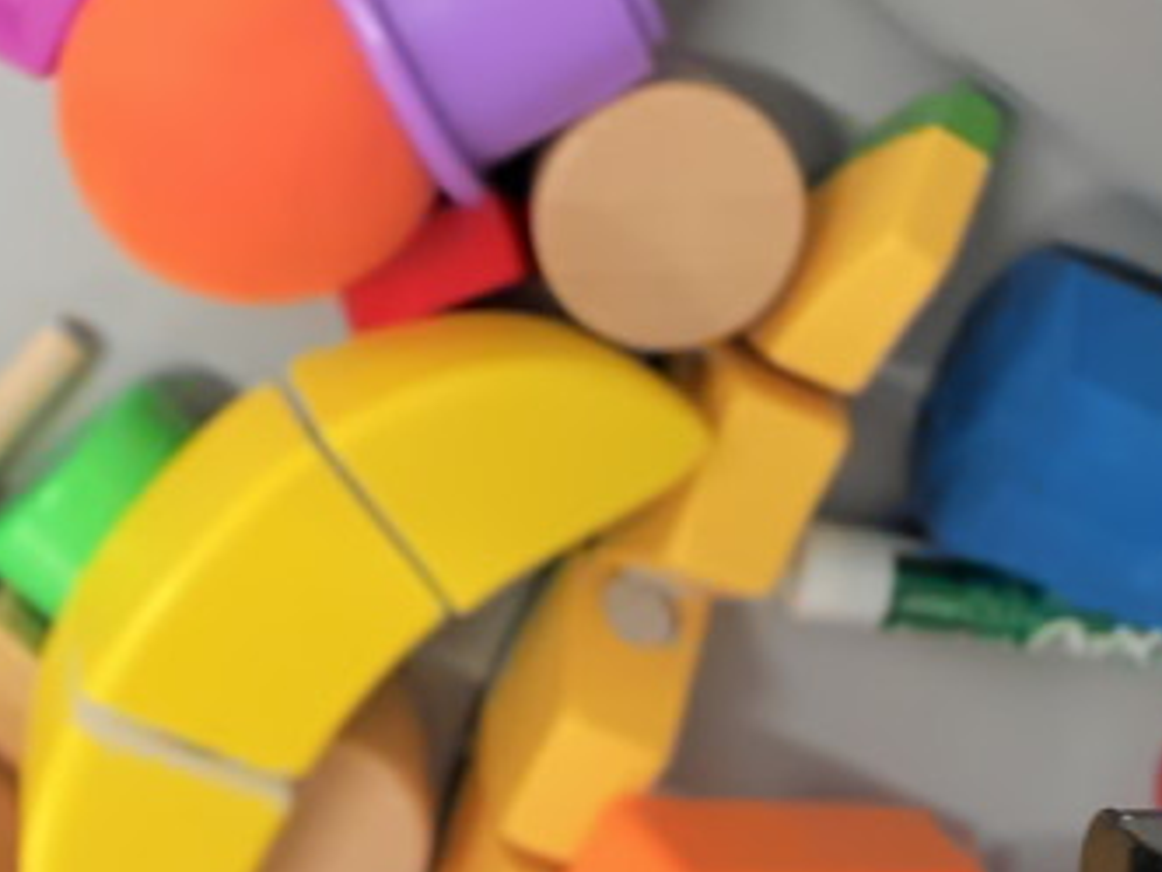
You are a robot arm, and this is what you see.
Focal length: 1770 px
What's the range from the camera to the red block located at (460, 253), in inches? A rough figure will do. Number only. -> 11
